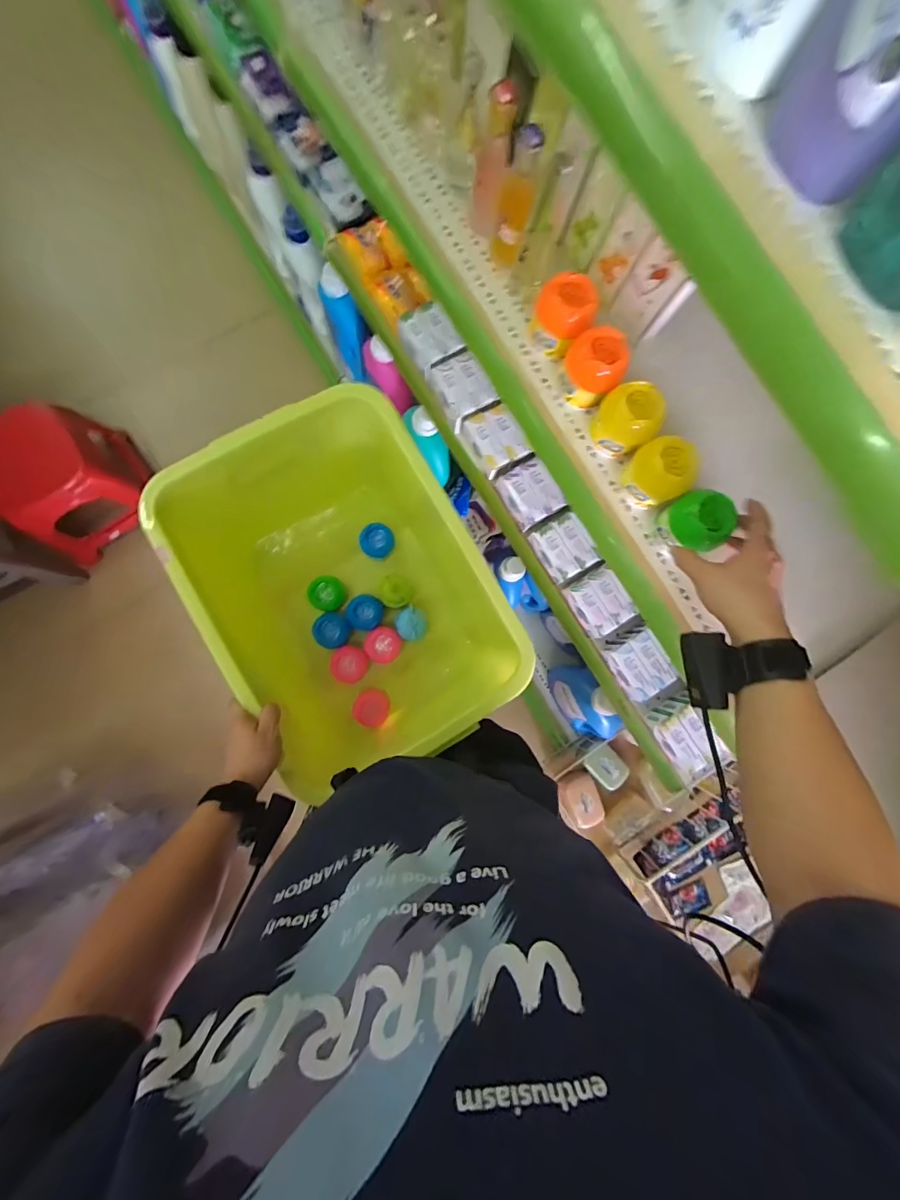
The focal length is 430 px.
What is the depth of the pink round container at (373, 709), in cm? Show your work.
Endpoints: (371, 688), (371, 729)
Physical span ~ 7.5 cm
Span in pixels = 729 - 688 = 41 px
Depth = focal length * physical span / span in pixels = 430 * 7.5 / 41 = 78.7 cm
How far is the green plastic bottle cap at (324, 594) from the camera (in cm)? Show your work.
Endpoints: (306, 594), (347, 594)
Physical span ~ 7.7 cm
Span in pixels = 347 - 306 = 41 px
Depth = focal length * physical span / span in pixels = 430 * 7.7 / 41 = 80.8 cm
